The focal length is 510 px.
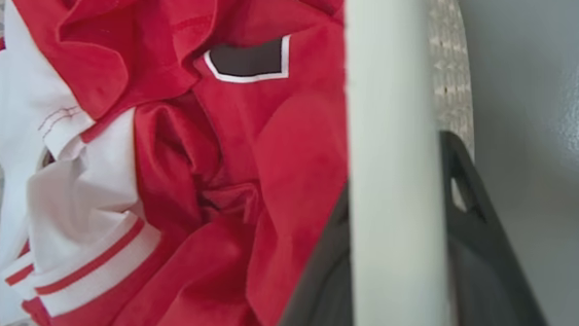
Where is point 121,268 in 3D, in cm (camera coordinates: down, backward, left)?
(3.5, -18.6, 5.5)

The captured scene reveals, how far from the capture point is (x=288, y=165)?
0.517 ft

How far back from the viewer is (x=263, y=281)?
0.502 ft

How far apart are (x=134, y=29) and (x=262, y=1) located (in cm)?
5.7

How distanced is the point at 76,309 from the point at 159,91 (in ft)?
0.27

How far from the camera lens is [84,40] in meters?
0.20

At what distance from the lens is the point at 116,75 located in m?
0.21

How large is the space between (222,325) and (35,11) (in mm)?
147

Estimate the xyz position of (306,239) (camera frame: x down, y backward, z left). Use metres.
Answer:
(0.021, -0.147, -0.005)

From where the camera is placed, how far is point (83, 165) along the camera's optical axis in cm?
20.8

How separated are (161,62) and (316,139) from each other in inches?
3.53

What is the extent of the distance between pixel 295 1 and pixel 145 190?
9.2cm

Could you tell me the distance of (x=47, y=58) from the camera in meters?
0.21

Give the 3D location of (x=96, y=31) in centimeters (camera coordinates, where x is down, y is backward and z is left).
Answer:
(-5.1, -20.6, 7.3)

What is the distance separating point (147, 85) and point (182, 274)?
78 millimetres

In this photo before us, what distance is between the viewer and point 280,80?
17.8cm

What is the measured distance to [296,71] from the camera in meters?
0.17

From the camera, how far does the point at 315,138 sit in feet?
0.50
